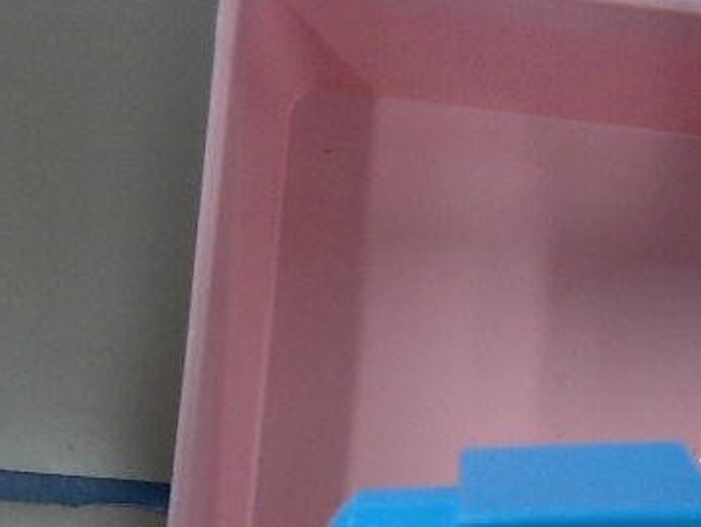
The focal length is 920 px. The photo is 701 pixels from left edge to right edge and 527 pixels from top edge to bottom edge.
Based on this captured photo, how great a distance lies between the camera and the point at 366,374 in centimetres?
31.1

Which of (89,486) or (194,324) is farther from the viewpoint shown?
(89,486)

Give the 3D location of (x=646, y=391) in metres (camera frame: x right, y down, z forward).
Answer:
(0.104, 0.045, 0.312)

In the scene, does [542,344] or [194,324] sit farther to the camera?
[542,344]

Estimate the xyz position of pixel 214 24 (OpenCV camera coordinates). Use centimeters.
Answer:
(-4.4, -7.9, 31.8)

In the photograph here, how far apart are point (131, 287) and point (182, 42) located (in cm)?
8.3

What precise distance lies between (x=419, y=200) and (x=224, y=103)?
0.117 meters

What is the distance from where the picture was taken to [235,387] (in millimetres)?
265

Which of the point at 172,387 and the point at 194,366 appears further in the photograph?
the point at 172,387

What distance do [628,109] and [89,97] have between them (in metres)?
0.177

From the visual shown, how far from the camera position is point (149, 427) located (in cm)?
31.5

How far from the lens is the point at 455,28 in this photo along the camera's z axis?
0.241m

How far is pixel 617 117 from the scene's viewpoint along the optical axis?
304mm

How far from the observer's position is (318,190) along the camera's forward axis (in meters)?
0.312

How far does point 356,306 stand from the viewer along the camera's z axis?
31.1cm

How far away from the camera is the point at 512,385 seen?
12.24 inches

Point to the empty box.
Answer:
[247,245]

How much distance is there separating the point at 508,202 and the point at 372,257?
0.051 meters
